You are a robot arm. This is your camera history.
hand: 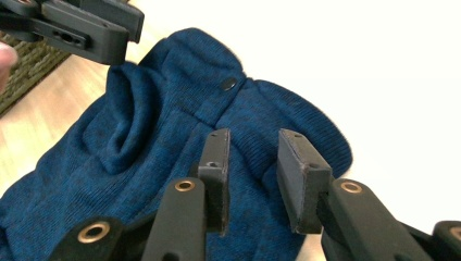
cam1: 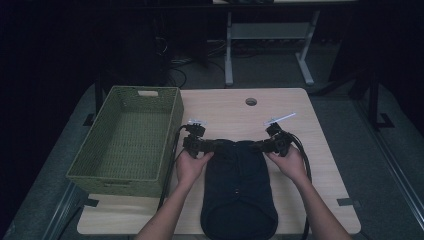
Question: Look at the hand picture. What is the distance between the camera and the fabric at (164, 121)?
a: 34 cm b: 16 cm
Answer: b

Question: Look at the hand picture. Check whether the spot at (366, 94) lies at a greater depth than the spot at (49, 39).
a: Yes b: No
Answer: a

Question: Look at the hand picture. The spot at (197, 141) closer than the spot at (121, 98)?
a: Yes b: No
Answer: a

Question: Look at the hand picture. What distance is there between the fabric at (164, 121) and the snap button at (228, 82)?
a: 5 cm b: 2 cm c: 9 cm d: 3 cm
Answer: a

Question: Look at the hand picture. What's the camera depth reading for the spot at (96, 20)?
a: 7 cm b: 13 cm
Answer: b

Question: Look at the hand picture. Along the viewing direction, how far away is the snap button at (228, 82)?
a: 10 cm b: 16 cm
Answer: b

